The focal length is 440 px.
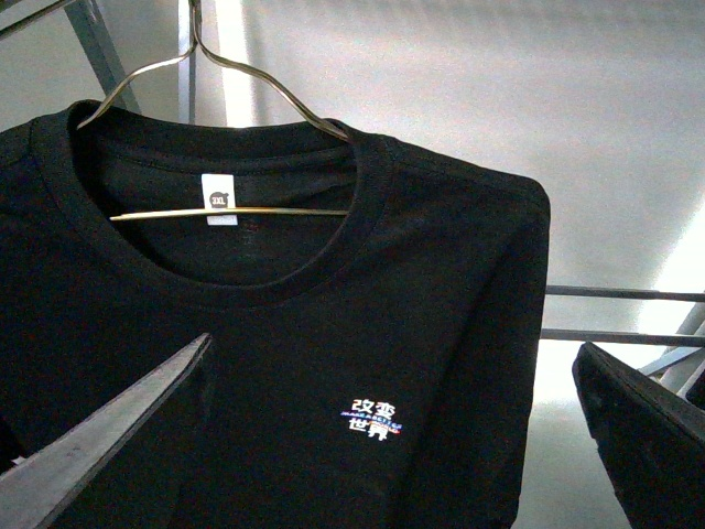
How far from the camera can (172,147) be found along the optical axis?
250mm

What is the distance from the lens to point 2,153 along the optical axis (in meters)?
0.23

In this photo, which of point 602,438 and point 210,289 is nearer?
point 602,438

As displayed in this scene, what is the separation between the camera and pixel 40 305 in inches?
11.23

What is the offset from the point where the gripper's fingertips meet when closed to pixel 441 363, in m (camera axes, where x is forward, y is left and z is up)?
(0.217, -0.055, -0.045)

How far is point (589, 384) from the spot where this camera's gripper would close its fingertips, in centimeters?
4.4

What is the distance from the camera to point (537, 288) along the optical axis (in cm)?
27.6

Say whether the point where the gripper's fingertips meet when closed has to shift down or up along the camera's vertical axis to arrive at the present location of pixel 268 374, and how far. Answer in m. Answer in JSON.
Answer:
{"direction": "down", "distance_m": 0.055}

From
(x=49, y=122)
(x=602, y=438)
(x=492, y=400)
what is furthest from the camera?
(x=492, y=400)

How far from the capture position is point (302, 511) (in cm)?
42.4

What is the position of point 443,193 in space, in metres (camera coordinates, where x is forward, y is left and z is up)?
(0.248, -0.051, 0.044)

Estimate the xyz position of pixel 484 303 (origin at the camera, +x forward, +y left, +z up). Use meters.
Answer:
(0.287, -0.086, -0.021)

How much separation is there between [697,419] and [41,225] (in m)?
0.30

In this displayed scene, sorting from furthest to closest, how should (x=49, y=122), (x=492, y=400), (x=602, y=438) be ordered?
(x=492, y=400)
(x=49, y=122)
(x=602, y=438)

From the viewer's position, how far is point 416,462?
384 millimetres

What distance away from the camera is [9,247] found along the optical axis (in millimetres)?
259

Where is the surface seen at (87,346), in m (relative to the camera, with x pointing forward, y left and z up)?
(0.307, 0.187, -0.053)

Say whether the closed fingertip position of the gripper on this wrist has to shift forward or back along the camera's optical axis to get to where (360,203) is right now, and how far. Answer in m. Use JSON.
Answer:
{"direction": "forward", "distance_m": 0.144}

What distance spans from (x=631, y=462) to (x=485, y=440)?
27.7 cm

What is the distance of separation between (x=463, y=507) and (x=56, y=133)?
1.302 ft

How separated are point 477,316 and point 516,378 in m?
0.06

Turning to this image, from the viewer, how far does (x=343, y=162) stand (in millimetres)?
253

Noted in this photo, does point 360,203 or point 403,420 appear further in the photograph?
point 403,420

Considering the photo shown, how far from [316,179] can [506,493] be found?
289mm

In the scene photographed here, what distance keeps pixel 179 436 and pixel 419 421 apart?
299mm

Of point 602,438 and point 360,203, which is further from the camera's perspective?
point 360,203

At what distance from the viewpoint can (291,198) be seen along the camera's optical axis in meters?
0.26
